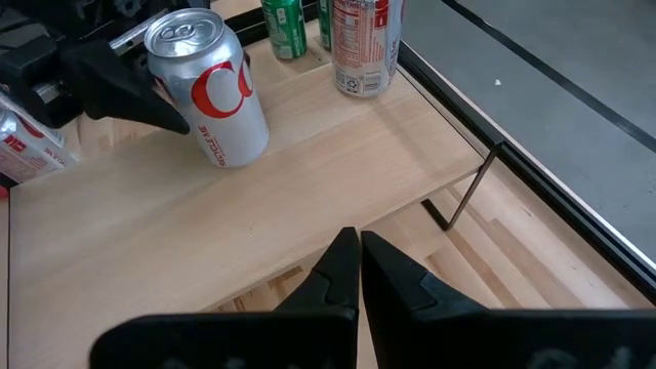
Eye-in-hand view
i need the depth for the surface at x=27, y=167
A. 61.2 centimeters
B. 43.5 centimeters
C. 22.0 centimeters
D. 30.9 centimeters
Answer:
B. 43.5 centimeters
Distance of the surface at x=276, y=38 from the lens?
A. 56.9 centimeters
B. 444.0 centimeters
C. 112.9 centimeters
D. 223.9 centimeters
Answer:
A. 56.9 centimeters
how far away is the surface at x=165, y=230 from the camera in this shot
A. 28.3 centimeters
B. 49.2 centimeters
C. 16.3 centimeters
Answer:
A. 28.3 centimeters
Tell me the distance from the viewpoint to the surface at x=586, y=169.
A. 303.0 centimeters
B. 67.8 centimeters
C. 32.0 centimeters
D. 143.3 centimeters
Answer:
D. 143.3 centimeters
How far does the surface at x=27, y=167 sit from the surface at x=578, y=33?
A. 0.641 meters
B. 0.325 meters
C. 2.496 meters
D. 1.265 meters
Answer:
C. 2.496 meters
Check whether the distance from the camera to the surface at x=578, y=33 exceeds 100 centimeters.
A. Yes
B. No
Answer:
A. Yes
